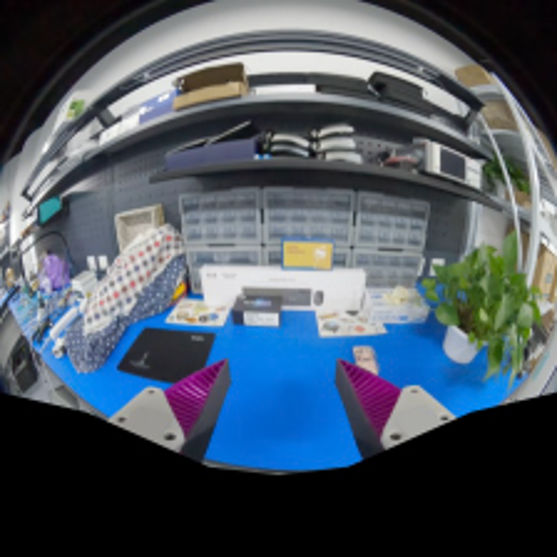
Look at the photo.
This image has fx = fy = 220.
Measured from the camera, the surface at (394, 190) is 0.727m away.
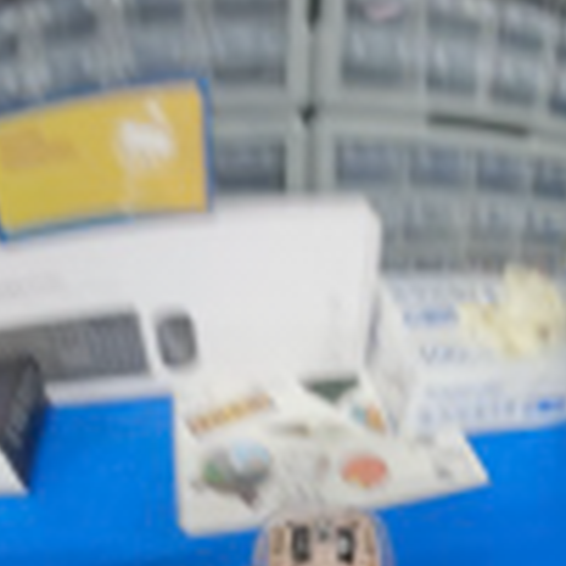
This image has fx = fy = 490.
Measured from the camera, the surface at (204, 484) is 0.303m away.
